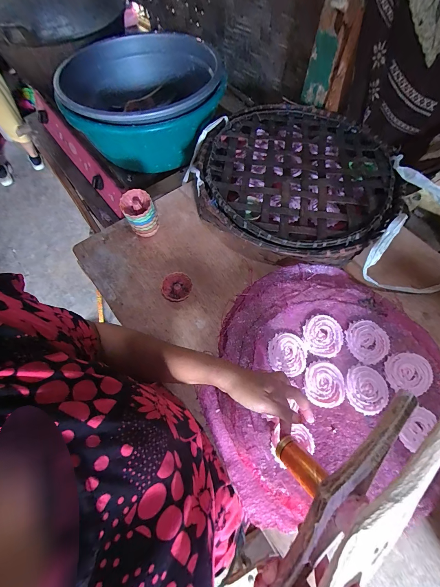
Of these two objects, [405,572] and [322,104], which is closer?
[405,572]

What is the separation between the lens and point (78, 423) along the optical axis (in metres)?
0.21

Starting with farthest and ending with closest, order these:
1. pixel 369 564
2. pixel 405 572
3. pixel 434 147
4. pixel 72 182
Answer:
pixel 72 182 > pixel 434 147 > pixel 405 572 > pixel 369 564

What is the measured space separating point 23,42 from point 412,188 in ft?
3.54

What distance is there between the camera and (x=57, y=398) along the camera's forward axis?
213 mm

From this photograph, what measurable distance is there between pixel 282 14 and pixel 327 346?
892mm

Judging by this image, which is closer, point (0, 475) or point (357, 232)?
point (0, 475)

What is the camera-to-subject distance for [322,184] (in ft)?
1.90

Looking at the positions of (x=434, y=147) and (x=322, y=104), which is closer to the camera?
(x=434, y=147)

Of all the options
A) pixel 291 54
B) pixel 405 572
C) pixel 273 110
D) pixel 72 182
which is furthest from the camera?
pixel 72 182

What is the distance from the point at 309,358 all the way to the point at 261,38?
97.0cm

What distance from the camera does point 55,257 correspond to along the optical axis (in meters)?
1.72

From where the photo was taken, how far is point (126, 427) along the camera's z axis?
24.3 cm

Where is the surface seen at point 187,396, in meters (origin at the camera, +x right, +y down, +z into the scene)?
(-0.058, 0.185, 0.473)

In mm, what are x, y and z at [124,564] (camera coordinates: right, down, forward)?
(-71, 199, 194)

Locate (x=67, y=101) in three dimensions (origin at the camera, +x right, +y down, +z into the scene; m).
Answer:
(-0.360, -0.452, 0.620)

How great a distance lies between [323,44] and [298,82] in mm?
291

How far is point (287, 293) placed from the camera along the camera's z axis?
1.743 ft

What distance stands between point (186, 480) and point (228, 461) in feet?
0.63

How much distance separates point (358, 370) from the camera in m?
0.47

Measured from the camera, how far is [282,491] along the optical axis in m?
0.41

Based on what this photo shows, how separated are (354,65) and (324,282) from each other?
489 mm

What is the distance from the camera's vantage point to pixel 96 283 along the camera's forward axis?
56.2 centimetres
